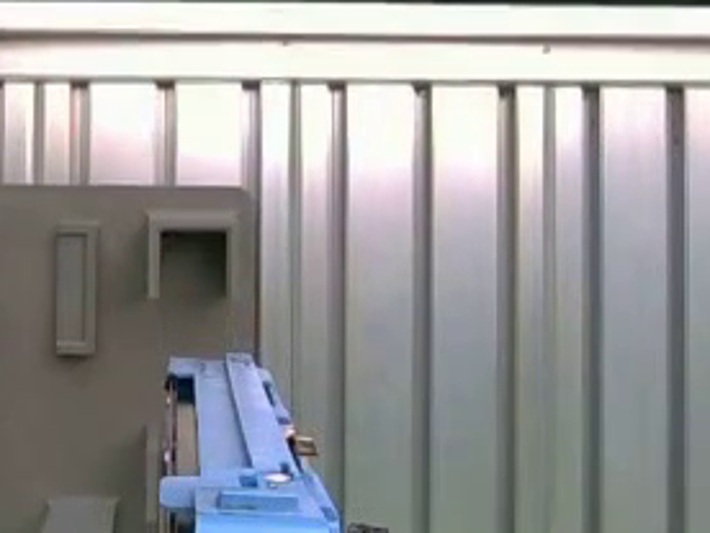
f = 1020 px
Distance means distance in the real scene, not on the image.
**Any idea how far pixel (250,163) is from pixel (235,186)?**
1.3 cm

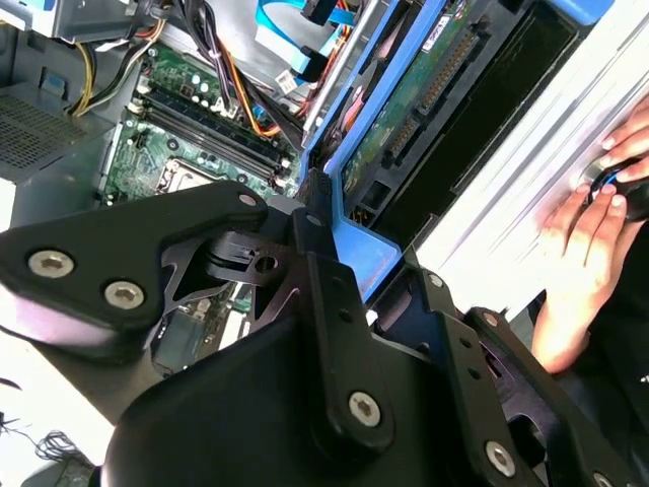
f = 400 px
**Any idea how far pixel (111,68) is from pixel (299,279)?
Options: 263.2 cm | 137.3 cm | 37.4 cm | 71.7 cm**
37.4 cm

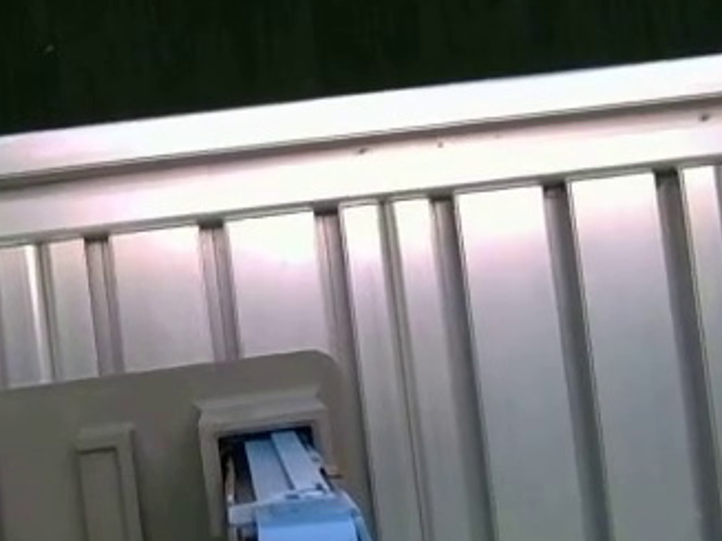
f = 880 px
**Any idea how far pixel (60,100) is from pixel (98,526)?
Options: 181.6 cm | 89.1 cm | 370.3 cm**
89.1 cm

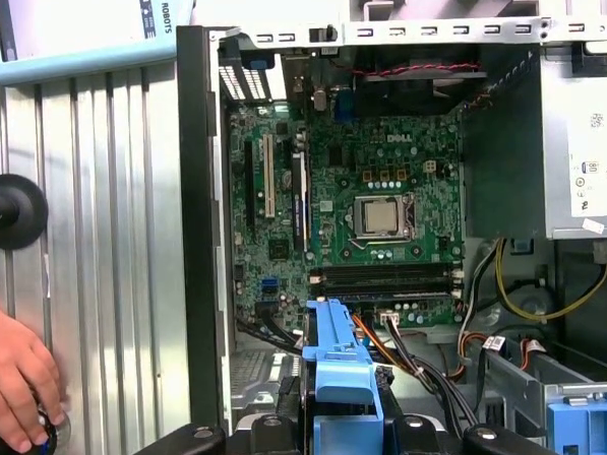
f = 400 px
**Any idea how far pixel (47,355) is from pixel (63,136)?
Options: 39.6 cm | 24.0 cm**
24.0 cm

